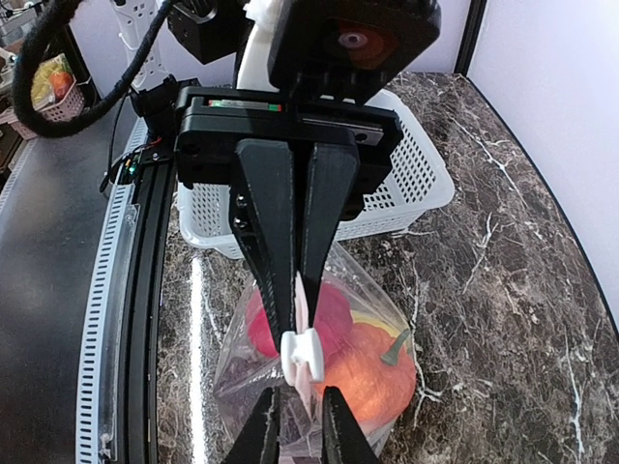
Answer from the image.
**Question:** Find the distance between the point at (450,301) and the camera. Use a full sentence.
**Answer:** From the viewpoint of this photo, the point at (450,301) is 41.9 cm away.

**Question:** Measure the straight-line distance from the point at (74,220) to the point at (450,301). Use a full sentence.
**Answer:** The estimated distance from the point at (450,301) to the point at (74,220) is 64.0 cm.

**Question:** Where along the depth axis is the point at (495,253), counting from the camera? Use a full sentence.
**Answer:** The scene depth at the point at (495,253) is 45.5 cm.

